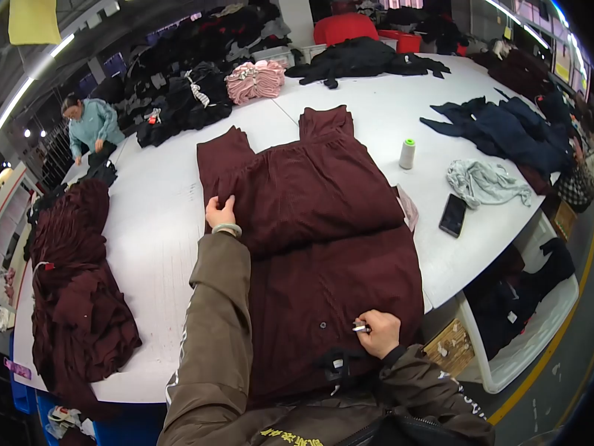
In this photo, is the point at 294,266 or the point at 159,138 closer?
the point at 294,266

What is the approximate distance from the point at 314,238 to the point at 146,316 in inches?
22.36

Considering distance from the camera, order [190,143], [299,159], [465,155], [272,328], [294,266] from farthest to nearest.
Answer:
1. [190,143]
2. [465,155]
3. [299,159]
4. [294,266]
5. [272,328]

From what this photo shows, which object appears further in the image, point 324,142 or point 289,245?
point 324,142

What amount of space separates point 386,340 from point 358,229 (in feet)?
0.906

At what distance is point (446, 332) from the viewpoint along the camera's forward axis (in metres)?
0.594

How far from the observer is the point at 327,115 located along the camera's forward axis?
37.12 inches

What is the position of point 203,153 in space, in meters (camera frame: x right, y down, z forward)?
(-0.422, -0.319, 0.944)

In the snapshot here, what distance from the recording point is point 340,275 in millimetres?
519

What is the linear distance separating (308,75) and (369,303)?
65.23 inches

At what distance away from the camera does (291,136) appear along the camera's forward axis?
96.2 cm

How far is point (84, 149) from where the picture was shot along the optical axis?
152.6cm

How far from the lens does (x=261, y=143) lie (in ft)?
3.161

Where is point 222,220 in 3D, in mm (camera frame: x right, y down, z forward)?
(-175, -5, 516)

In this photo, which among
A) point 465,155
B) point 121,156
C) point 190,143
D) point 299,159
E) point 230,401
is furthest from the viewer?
point 121,156

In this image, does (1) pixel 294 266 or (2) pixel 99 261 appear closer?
(1) pixel 294 266

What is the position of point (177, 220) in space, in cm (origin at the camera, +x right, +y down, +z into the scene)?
(-44.3, -0.9, 77.3)

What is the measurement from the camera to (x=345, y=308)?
1.556ft

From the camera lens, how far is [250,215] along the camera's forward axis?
0.563 m

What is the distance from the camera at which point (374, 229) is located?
56.1 centimetres

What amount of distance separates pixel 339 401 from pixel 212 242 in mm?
445

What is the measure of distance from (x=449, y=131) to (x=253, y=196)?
991 mm

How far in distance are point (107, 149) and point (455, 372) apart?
9.322 ft
